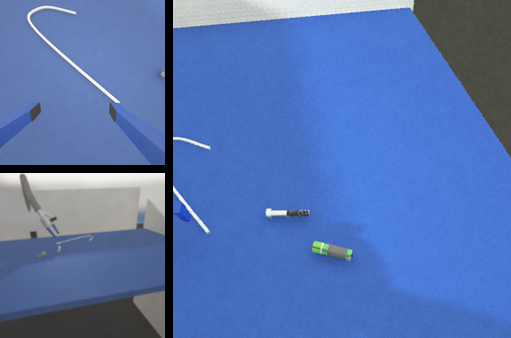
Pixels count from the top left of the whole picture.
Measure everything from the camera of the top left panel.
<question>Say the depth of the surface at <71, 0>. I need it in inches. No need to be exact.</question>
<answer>About 9 inches</answer>
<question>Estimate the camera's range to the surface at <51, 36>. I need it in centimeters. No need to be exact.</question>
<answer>About 19 centimeters</answer>
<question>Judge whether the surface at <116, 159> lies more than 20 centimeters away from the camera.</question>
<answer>Nope</answer>
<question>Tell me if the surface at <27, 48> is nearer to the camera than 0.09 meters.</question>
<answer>Nope</answer>
